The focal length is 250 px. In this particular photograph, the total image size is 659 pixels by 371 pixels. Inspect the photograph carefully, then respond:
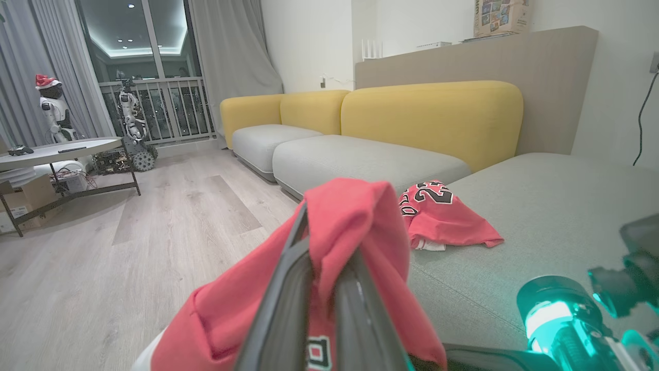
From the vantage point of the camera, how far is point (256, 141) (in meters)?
2.086

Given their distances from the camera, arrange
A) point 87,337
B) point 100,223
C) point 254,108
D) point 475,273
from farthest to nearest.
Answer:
point 254,108, point 100,223, point 87,337, point 475,273

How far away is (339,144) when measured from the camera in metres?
1.507

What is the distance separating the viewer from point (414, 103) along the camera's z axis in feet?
4.616

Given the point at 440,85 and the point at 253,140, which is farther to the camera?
the point at 253,140

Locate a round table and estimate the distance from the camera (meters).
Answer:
(56, 150), 1.561 meters

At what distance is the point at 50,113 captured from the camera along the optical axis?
7.403 feet

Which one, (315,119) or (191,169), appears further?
(191,169)

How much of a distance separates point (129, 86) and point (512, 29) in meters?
3.565

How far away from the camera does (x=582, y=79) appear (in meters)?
1.048

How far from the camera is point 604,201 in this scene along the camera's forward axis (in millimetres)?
620

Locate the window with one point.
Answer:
[138,31]

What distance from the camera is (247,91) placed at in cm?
357.0

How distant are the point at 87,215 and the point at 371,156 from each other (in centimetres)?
200.0

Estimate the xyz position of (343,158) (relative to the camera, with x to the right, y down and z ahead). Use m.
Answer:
(0.079, -0.088, 1.226)

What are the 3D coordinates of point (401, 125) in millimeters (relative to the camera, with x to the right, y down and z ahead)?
(446, -308, 1518)

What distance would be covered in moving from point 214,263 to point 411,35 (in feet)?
7.028

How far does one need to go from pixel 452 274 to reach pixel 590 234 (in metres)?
0.322

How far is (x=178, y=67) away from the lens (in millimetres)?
3483
